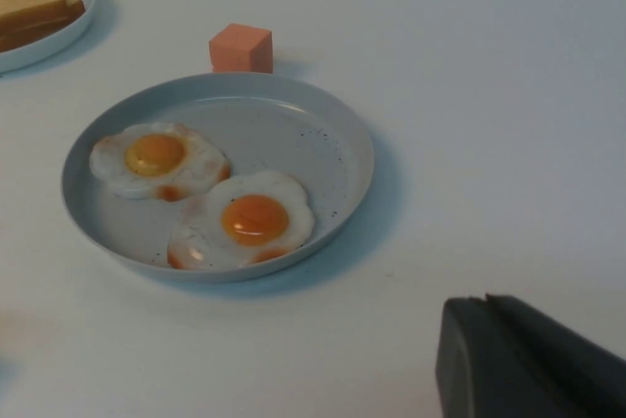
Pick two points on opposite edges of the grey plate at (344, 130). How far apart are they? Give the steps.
Physical size ≈ 18.2 cm
Opposite edges: (61, 178), (374, 178)
Size in the image = 374 - 61 = 313 px
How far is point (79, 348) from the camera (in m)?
0.270
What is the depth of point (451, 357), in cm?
9.1
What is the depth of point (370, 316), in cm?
27.1
